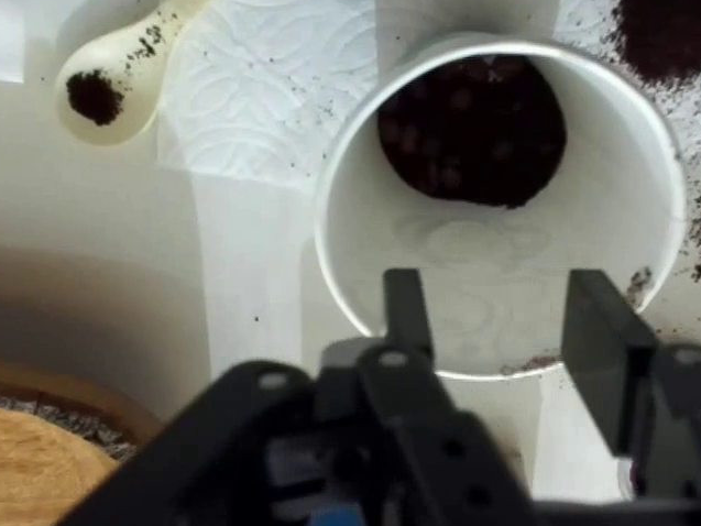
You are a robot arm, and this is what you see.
I'm trying to tell which is farther from the camera, the cup seen at x=620, y=175 or the spot at x=546, y=225.

the spot at x=546, y=225

Along the viewing direction, how far away is the spot at x=256, y=445? A rough figure will do. Don't use digits.

eleven centimetres

How much distance lies between the cup seen at x=620, y=175 and the spot at x=274, y=80, point to point? A rough figure will do. Don't use digits.

thirteen centimetres

